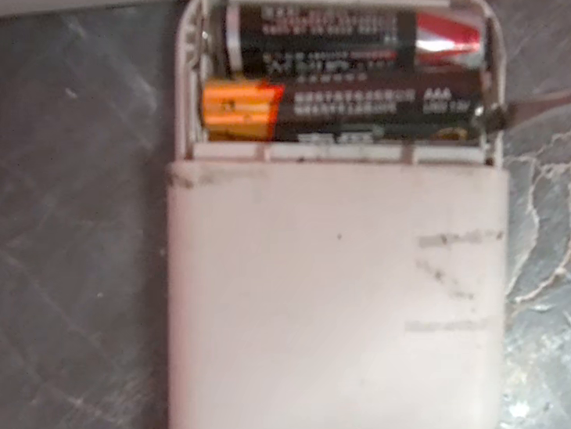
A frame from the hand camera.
Looking at this photo, what's the depth of the battery at <286, 40>?
Options: 3 centimetres | 8 centimetres | 5 centimetres
-> 8 centimetres
How long is the battery at <286, 40> at its longest point?
Options: 8 centimetres | 4 centimetres
-> 4 centimetres
